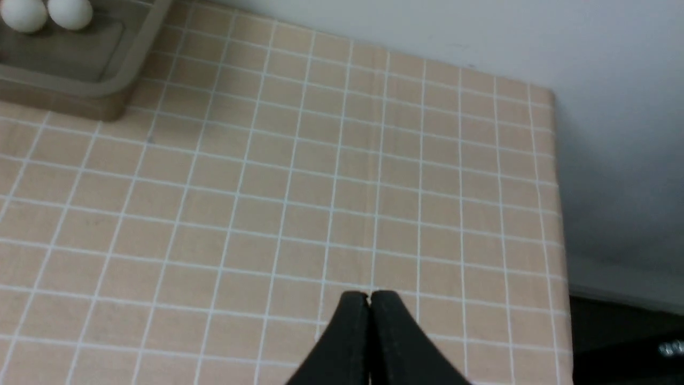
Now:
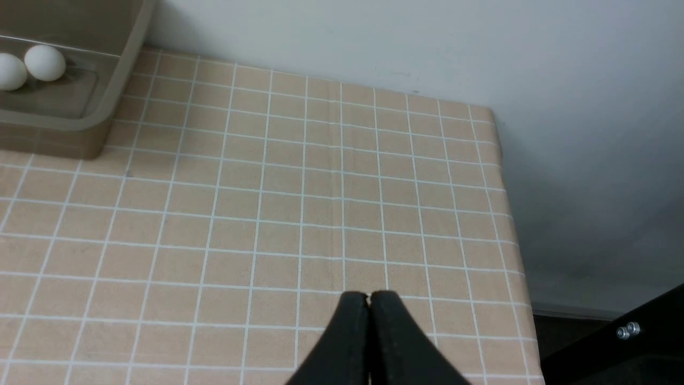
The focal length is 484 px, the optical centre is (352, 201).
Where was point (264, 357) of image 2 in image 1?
[281, 353]
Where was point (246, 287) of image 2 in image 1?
[267, 274]
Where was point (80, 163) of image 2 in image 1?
[99, 125]
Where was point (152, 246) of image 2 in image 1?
[170, 223]
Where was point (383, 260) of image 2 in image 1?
[417, 254]
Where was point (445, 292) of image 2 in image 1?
[482, 297]
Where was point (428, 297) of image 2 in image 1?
[461, 299]
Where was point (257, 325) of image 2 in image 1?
[277, 316]
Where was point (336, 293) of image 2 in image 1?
[361, 287]
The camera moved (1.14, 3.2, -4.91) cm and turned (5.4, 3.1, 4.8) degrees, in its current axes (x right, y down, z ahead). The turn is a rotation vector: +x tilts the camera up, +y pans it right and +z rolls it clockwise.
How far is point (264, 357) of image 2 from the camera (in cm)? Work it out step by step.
Match in image 1: (281, 353)
Lens distortion: small
Corrected for the turn = (281, 353) rotated by (-5.4, -3.1, -4.8) degrees = (267, 413)
Disparity in y = 413 - 357 = 56 px
Pixels from centre = 413 - 201 = 212 px
Depth = (focal length * move down - pixels from centre * move ahead) / disparity = (484 * 3.2 - 212 * (-4.91)) / 56 = (1548.8 - (-1040.92)) / 56 = 2589.72 / 56 = 46.2 cm
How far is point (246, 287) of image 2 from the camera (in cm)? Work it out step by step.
Match in image 1: (267, 274)
Lens distortion: small
Corrected for the turn = (267, 274) rotated by (-5.4, -3.1, -4.8) degrees = (246, 331)
Disparity in y = 331 - 287 = 44 px
Pixels from centre = 331 - 201 = 130 px
Depth = (focal length * move down - pixels from centre * move ahead) / disparity = (484 * 3.2 - 130 * (-4.91)) / 44 = (1548.8 - (-638.3)) / 44 = 2187.1 / 44 = 49.7 cm
